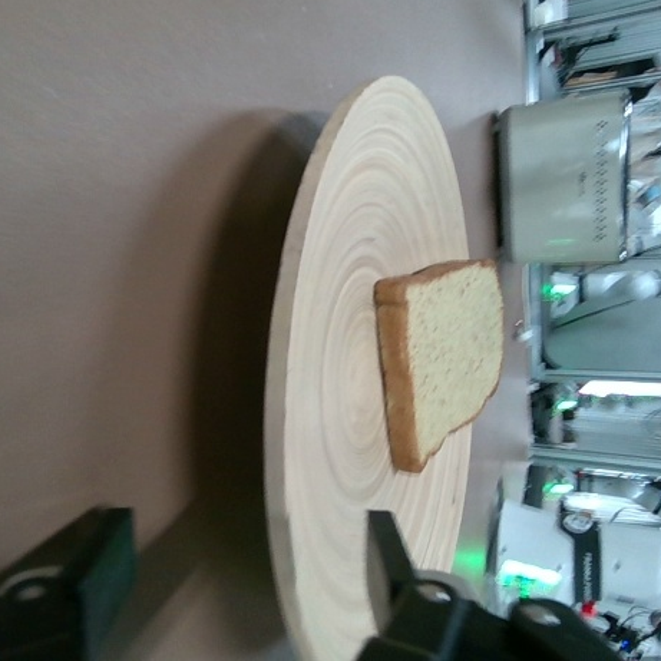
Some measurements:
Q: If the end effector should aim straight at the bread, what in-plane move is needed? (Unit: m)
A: Correction is 0.105 m to the right and 0.053 m up.
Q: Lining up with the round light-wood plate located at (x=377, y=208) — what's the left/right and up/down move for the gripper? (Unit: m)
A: Shift it 0.058 m to the right and 0.110 m up.
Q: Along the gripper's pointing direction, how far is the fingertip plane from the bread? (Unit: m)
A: 0.177 m or so.
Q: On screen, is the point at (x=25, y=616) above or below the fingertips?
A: The point at (x=25, y=616) appears below the fingertips in the frame.
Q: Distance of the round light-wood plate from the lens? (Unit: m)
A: It's 0.286 m away.
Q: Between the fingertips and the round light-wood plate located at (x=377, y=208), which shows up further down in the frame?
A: In the frame, the fingertips appear further down.
